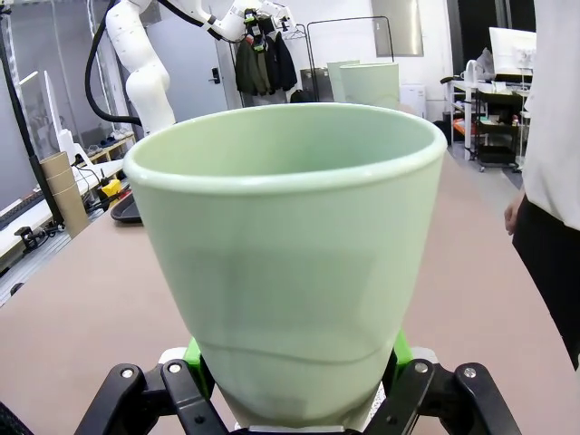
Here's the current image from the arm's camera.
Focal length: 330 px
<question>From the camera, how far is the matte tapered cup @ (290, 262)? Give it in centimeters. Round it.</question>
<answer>6</answer>
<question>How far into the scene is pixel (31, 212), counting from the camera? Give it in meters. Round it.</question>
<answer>0.94</answer>
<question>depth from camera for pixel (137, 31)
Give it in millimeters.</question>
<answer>793</answer>
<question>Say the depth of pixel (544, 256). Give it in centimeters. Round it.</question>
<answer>46</answer>
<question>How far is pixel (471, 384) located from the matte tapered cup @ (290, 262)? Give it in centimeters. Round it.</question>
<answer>7</answer>
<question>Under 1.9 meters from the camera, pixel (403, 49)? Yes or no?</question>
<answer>no</answer>
